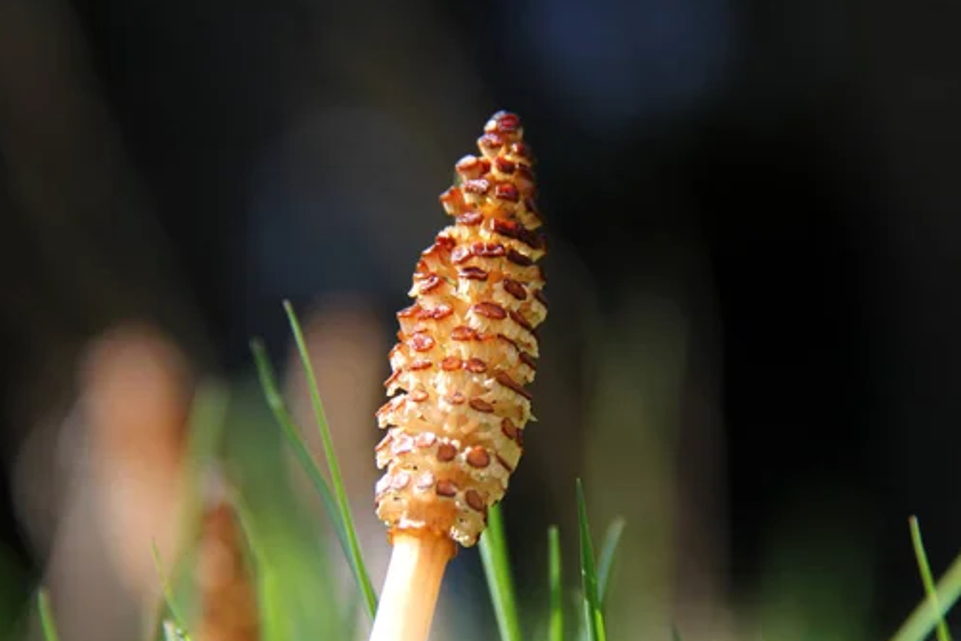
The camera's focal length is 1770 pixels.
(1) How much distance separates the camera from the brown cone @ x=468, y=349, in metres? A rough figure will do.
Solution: About 0.12 m from the camera.
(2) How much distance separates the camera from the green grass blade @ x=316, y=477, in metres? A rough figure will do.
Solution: About 0.15 m from the camera.
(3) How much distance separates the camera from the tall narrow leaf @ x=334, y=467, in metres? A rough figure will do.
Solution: About 0.13 m from the camera.
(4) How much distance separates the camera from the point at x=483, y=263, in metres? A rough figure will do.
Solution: About 0.12 m from the camera.
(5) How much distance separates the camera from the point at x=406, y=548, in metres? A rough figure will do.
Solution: About 0.12 m from the camera.
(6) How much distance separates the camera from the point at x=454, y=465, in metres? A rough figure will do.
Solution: About 0.12 m from the camera.
